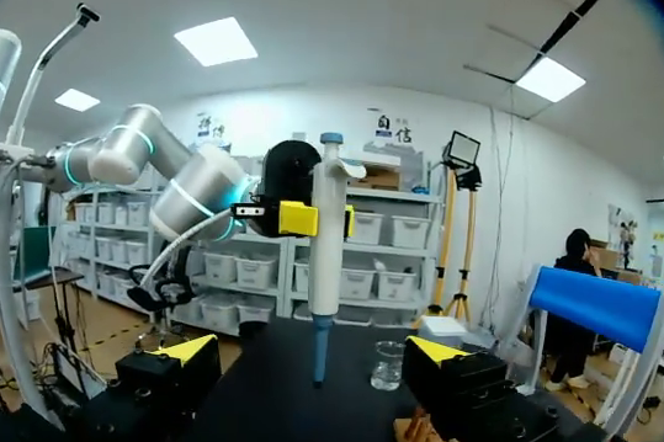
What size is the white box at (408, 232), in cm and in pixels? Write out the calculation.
True span ≈ 23.2 cm
Endpoints: (407, 248), (411, 217)
Apparent span = √((411 − 407)² + (248 − 217)²) = 31 px
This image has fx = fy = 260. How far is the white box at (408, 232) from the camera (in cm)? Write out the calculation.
Distance from the camera = focal length × true span / apparent span = 260 × 23.2 / 31 = 194.6 cm
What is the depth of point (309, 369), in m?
0.501
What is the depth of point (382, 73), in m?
2.064
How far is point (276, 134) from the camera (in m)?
2.484
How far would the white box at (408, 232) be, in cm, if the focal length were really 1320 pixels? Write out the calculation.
Distance from the camera = focal length × true span / apparent span = 1320 × 23.2 / 31 = 987.9 cm
